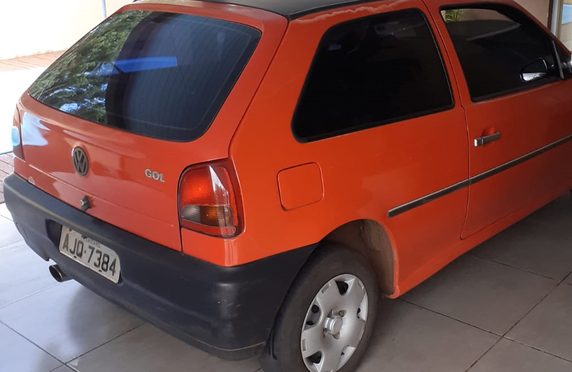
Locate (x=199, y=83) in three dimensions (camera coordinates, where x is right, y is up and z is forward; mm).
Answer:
(-297, 354, 2317)

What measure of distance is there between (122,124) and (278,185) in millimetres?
627

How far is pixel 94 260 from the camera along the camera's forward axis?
8.28 ft

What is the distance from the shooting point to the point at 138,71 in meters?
2.56

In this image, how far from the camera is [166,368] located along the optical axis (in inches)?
111

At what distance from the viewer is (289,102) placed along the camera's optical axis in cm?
226

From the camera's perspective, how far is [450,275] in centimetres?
354

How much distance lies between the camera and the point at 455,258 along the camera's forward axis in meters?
3.13

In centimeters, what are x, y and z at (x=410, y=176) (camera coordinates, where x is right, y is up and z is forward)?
(50, 4, 265)

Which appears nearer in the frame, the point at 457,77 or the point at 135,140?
the point at 135,140

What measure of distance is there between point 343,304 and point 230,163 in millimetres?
827

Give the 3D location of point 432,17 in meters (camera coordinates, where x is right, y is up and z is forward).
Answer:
(0.62, 0.71, 2.84)

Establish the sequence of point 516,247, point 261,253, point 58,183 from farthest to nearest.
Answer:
1. point 516,247
2. point 58,183
3. point 261,253

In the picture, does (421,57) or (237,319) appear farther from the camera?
(421,57)

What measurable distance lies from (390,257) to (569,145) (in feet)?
5.13

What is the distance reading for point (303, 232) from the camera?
7.50 ft

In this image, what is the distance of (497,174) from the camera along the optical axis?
3.13m

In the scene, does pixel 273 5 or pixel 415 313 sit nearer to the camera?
pixel 273 5

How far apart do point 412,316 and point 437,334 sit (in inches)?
7.2

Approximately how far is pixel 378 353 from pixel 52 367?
139 centimetres

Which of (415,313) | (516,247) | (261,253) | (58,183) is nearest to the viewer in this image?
(261,253)

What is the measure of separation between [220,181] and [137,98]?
22.0 inches

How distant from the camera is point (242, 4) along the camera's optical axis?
8.44 ft
